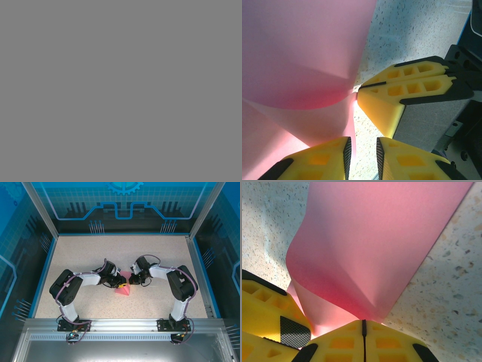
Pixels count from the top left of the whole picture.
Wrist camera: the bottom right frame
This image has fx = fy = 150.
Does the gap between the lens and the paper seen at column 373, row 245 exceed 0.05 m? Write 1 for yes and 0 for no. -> 1
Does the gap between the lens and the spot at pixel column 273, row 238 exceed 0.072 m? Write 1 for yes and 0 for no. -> 1
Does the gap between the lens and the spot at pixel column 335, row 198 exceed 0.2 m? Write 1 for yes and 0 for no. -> 0
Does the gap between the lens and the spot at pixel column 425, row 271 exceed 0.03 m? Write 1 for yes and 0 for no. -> 1
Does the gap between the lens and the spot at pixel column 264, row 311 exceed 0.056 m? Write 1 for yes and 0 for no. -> 1
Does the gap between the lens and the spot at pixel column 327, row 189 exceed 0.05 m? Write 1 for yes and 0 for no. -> 1
